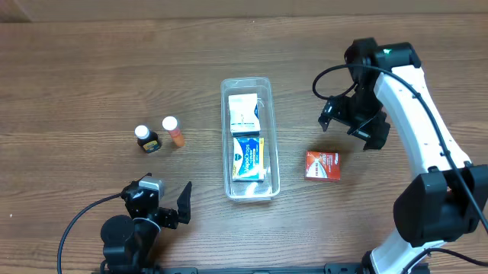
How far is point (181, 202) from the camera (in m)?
0.698
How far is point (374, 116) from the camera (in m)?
0.676
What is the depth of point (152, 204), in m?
0.710
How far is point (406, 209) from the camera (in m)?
0.484
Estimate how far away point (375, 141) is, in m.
0.709
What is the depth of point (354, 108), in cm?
67.2
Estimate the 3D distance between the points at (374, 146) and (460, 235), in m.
0.257
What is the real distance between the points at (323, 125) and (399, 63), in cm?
24.1
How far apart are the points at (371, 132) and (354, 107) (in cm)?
6.8
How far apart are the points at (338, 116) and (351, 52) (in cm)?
13.0
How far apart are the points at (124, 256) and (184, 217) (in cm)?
16.8
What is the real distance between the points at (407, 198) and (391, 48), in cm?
24.3
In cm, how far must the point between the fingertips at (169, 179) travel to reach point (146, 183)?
5.2
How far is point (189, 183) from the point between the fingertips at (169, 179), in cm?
5.3
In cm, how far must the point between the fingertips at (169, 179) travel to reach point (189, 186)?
5.5
